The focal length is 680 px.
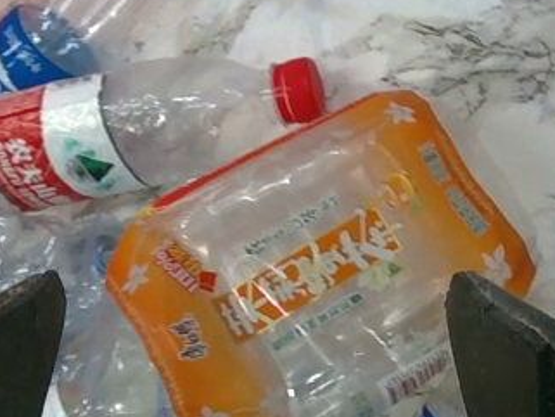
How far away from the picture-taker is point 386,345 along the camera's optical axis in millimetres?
241

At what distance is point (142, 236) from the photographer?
0.821 feet

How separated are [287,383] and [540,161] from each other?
0.504ft

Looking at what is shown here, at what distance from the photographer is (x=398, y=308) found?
0.796 feet

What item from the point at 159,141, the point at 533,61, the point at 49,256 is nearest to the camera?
the point at 533,61

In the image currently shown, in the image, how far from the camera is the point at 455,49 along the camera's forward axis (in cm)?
32.7

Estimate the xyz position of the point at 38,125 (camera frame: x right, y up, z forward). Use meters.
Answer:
(-0.123, 0.043, 0.349)

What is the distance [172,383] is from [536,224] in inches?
6.78

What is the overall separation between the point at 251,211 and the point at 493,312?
0.477ft

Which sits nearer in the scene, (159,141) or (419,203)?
(419,203)

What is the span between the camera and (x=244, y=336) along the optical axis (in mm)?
240

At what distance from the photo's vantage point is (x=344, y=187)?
0.822 feet

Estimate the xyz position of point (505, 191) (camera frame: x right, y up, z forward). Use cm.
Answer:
(10.3, 0.8, 30.5)

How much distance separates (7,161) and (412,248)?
229mm

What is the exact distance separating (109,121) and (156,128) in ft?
0.08

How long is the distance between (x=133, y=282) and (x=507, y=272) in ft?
0.43

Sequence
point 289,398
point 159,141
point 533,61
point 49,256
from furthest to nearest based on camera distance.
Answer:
point 49,256
point 159,141
point 533,61
point 289,398

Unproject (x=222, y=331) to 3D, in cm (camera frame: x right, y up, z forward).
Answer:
(-1.9, -4.3, 23.9)

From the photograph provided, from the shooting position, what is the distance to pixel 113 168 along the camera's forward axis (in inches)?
14.04

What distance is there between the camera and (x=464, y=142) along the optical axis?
0.32 meters

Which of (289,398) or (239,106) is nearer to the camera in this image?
(289,398)

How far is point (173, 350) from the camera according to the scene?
23.3 cm
